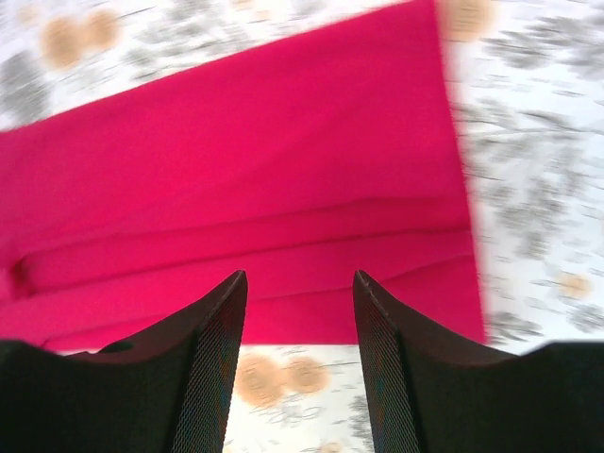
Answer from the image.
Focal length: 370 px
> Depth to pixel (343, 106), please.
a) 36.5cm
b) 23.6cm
b
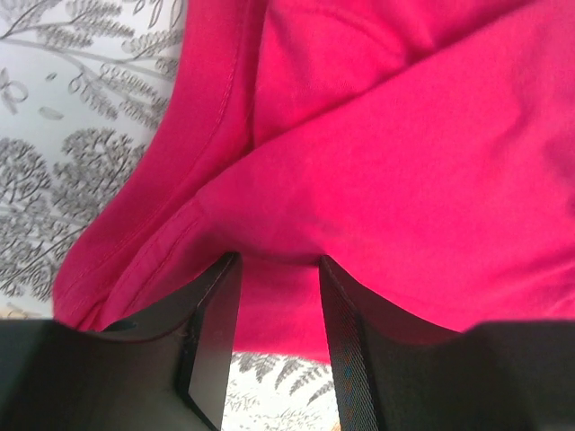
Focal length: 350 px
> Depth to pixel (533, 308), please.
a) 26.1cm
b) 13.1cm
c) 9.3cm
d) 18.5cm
d
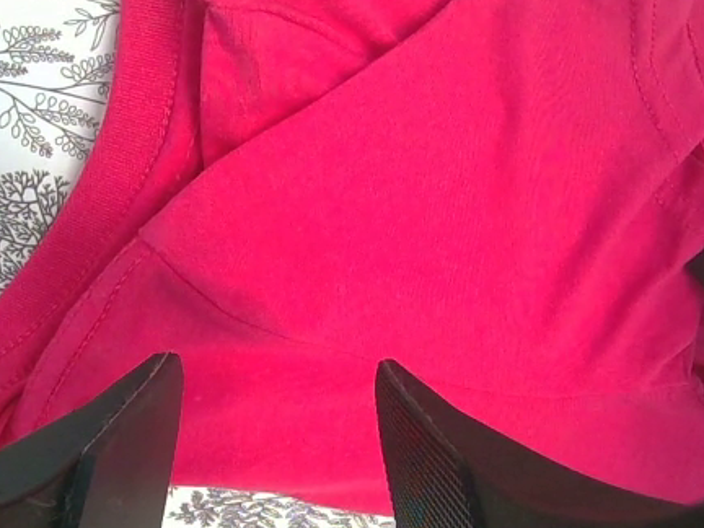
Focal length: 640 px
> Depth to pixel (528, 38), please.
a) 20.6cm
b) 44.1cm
a
